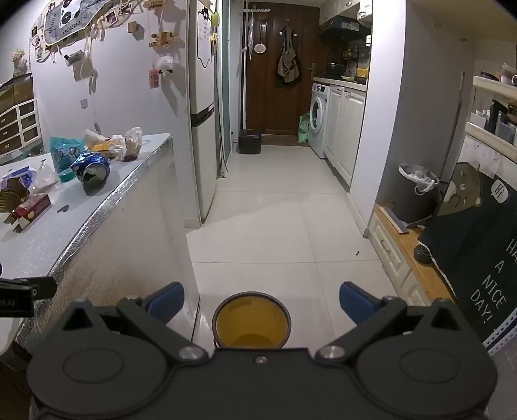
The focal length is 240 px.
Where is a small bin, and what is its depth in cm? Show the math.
Location: (250, 140)
Edges: (238, 141), (261, 142)
Span in pixels = sqrt((261 - 238)^2 + (142 - 141)^2) = 23 px
True span ≈ 25.1 cm
Depth = focal length * true span / span in pixels = 240 * 25.1 / 23 = 261.9 cm
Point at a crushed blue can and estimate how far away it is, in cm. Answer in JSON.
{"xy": [90, 166], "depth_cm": 33.6}
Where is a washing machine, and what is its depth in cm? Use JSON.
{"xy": [320, 101], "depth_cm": 233.6}
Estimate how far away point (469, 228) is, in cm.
68.6
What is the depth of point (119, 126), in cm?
109.0
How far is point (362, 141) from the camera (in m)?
1.494
